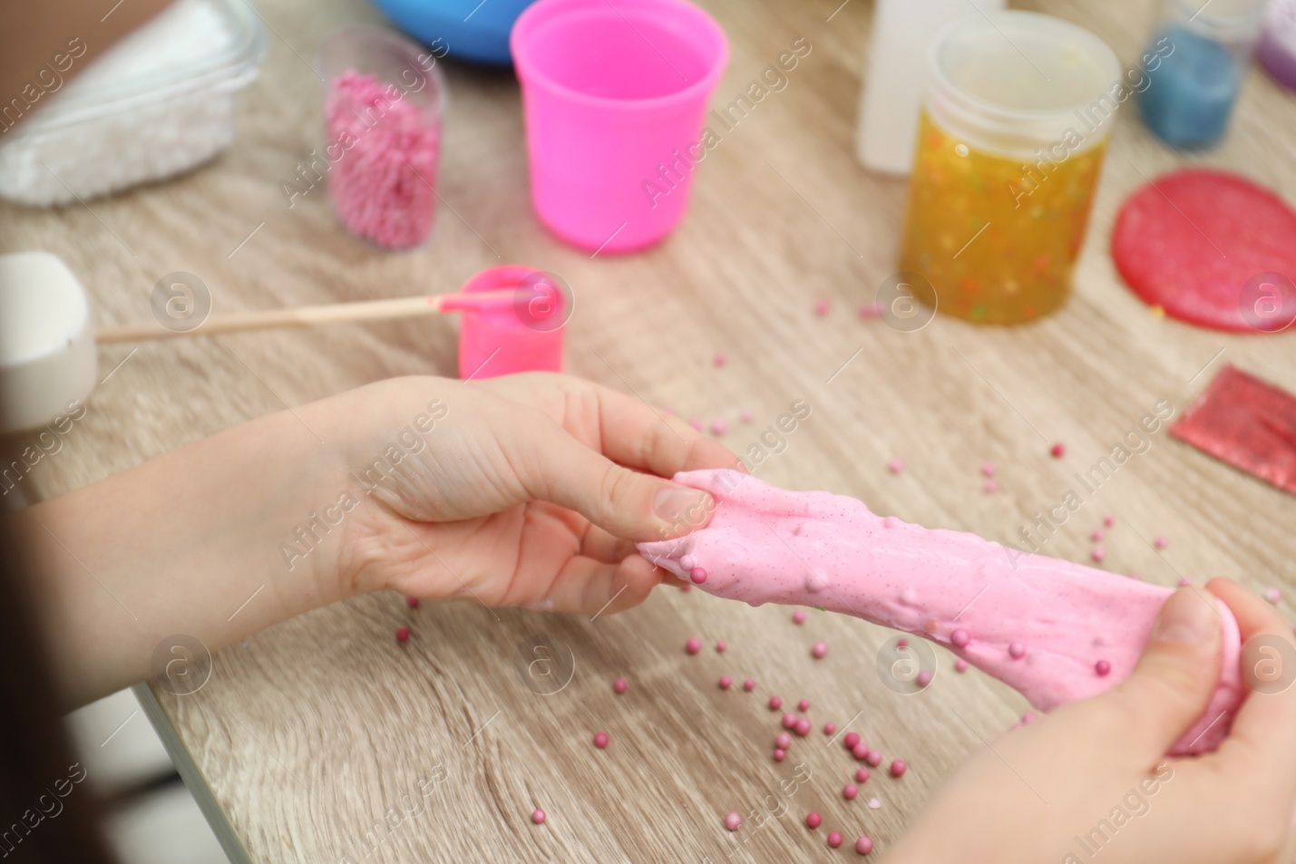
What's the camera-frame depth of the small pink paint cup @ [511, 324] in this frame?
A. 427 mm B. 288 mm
A
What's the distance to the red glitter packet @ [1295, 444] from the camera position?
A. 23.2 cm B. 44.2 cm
B
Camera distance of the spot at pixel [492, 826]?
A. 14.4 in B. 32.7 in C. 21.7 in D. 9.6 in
A
